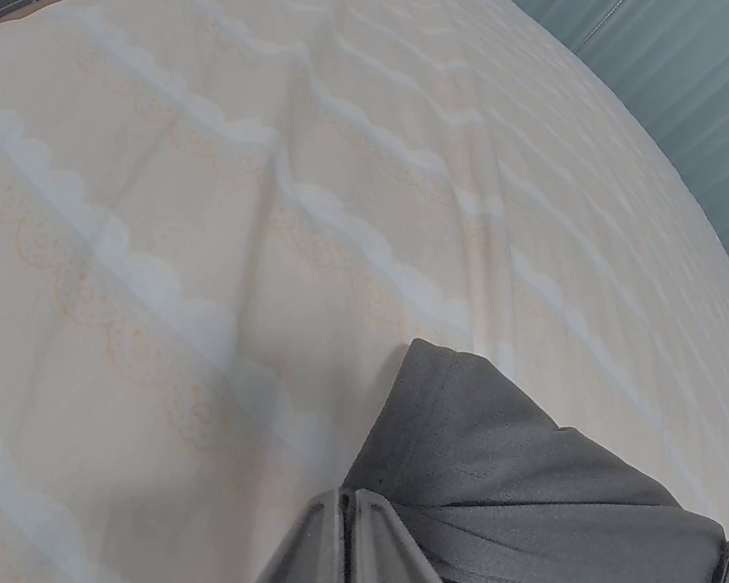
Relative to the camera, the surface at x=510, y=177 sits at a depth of 9 in.
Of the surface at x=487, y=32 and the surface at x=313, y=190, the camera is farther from the surface at x=487, y=32.
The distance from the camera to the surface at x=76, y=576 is 2 in.
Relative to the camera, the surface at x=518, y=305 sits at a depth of 7 in.
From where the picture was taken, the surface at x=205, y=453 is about 3 in away.
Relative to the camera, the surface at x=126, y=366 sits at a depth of 3 in.
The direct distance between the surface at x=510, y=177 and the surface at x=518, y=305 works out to 4 in.
